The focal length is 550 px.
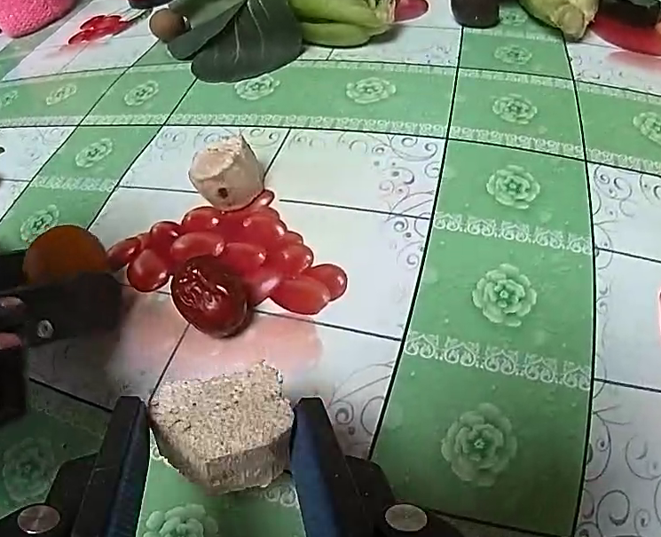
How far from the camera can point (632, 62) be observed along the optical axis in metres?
0.24

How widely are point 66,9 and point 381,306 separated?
0.43 m

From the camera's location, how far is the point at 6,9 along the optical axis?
37.9 cm

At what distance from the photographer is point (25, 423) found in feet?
0.50

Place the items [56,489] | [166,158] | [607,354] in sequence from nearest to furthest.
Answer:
[56,489], [607,354], [166,158]

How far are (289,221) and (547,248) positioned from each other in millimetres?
91

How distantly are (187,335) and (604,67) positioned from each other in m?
0.24

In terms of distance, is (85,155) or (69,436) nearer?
(69,436)

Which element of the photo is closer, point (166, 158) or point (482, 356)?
point (482, 356)

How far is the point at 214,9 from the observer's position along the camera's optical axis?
294 millimetres

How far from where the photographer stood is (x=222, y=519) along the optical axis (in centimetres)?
12.9

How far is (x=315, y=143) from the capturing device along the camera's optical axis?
0.22m

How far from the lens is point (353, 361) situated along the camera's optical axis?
0.16 m

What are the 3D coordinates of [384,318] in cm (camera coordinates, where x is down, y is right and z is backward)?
(1.5, 1.7, -16.5)

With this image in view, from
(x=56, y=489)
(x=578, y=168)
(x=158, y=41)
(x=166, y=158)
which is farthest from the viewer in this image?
(x=158, y=41)

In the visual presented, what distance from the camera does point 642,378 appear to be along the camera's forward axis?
14.0 centimetres

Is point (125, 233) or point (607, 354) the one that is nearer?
point (607, 354)

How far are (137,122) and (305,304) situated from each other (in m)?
0.15

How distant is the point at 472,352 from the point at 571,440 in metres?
0.04

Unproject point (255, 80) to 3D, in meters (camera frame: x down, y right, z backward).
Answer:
(-0.096, -0.036, -0.266)

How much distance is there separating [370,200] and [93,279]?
3.95 inches

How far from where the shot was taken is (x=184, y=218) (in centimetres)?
20.5

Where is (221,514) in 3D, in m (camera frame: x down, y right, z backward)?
(0.064, -0.026, -0.131)
